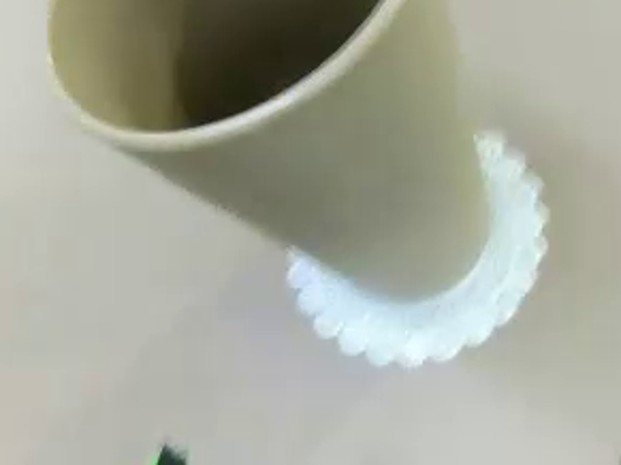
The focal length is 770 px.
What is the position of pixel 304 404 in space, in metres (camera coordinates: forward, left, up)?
(0.276, 0.003, -0.062)

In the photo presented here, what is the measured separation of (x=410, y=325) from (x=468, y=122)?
0.089 metres

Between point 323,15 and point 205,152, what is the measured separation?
0.104 m

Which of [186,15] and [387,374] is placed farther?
[387,374]

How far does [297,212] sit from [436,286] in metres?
0.098

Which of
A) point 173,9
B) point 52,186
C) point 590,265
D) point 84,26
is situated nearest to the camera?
point 84,26

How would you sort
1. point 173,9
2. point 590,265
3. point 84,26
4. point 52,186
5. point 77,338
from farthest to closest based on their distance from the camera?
point 52,186 → point 77,338 → point 590,265 → point 173,9 → point 84,26

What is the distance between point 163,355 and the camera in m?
0.304

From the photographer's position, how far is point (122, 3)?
185 mm

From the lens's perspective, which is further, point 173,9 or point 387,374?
point 387,374

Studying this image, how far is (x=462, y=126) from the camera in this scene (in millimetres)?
196

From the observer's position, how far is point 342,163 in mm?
154

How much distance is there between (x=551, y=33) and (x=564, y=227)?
8.3 cm

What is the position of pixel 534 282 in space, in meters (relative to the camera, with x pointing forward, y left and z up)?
(0.260, -0.077, -0.017)

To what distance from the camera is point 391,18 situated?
0.427ft

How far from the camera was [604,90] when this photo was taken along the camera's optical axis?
0.274m

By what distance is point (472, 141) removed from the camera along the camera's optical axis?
0.217 metres

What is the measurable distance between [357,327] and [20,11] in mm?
283

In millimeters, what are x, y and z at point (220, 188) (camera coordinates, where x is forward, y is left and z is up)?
(156, 18, 9)

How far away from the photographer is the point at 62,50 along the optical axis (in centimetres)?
16.3

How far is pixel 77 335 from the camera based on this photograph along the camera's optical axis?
32.3 cm

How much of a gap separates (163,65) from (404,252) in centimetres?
8.4
